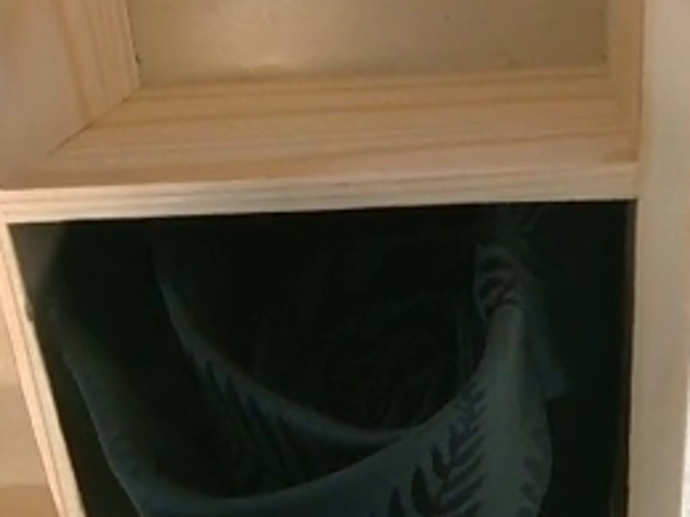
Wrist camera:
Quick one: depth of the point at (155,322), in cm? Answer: 13.1 cm
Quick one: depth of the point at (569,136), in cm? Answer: 12.2 cm
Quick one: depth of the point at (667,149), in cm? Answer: 10.8 cm
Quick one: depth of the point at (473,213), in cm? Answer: 12.7 cm
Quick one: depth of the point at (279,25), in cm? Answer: 16.6 cm
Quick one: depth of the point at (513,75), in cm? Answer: 15.7 cm
